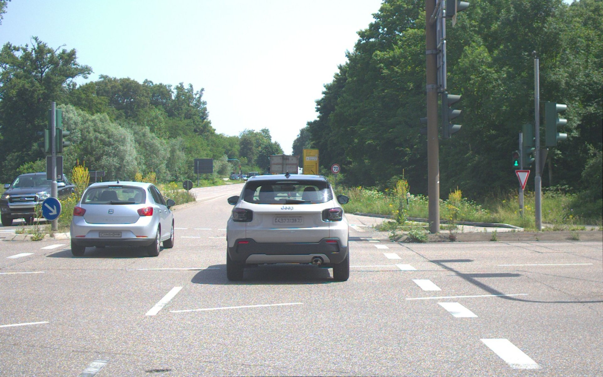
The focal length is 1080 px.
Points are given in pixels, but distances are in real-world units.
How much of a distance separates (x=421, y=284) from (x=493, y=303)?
2429mm

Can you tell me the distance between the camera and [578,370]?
332 inches

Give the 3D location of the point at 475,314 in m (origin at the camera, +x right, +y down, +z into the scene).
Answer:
(1.92, 1.40, 11.70)

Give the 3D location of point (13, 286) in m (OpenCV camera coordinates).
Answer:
(-3.95, 1.39, 14.83)

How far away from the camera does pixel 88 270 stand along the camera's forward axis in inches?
680

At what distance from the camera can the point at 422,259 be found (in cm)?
2017

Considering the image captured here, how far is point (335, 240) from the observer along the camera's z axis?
14.6 m

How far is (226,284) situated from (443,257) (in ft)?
22.7

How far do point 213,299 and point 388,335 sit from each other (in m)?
3.68

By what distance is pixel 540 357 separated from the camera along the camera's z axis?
29.4ft

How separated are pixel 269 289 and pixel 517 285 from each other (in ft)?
11.4

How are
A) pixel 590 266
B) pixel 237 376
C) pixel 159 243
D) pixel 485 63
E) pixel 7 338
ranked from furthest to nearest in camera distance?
pixel 485 63
pixel 159 243
pixel 590 266
pixel 7 338
pixel 237 376

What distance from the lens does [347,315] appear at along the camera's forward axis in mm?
11584

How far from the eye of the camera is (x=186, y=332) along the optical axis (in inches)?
409

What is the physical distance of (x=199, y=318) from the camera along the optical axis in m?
11.5

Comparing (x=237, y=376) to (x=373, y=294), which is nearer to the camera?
(x=237, y=376)

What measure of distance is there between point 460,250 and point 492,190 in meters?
30.4

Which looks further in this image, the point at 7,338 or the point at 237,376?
the point at 7,338

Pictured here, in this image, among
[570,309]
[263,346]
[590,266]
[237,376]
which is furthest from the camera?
[590,266]

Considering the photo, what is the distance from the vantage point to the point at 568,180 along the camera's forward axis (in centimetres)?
5056

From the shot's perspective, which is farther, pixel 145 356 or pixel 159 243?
pixel 159 243

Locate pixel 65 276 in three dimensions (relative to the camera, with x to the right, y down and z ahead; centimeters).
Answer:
(-354, 138, 1626)

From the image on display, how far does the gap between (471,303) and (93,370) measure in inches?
231
